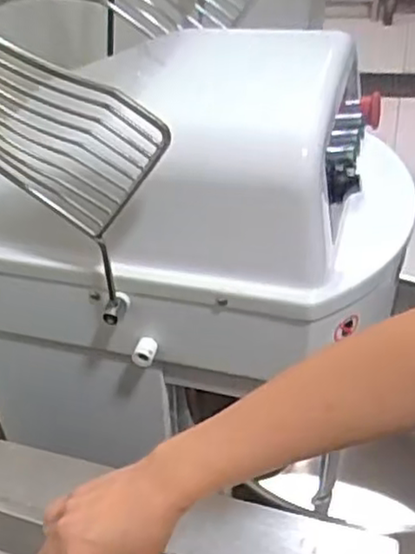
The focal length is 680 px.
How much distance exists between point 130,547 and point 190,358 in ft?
1.124

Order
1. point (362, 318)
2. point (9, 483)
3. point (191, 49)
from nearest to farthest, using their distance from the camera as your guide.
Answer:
1. point (9, 483)
2. point (362, 318)
3. point (191, 49)

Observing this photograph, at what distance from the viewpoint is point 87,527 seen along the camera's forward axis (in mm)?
439

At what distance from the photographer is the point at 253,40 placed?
81.4 centimetres

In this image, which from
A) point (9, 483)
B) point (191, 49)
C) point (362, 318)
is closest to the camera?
point (9, 483)

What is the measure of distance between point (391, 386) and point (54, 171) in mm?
362

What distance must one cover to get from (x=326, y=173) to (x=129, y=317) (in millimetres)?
247

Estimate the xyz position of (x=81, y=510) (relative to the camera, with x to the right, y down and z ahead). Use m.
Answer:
(-0.086, 0.161, 0.447)

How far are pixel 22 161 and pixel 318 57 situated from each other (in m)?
0.399

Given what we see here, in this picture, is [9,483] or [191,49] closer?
[9,483]

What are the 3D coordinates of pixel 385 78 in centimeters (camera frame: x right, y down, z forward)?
(62.1, -69.8, 263.6)

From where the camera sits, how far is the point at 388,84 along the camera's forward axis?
2.657 meters

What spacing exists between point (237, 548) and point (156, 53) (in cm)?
60.2

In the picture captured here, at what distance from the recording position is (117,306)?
72.2 centimetres

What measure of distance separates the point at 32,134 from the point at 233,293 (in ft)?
0.799

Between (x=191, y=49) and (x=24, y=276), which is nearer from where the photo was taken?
(x=24, y=276)

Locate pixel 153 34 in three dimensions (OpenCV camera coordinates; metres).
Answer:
(-0.074, -0.313, 0.921)

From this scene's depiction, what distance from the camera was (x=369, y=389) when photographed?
1.312 feet

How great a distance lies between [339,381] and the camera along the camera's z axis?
1.320ft

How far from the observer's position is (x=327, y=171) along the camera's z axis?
2.250 ft

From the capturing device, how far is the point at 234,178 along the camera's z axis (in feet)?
2.062

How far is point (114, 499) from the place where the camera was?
44.4 cm

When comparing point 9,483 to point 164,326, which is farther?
point 164,326
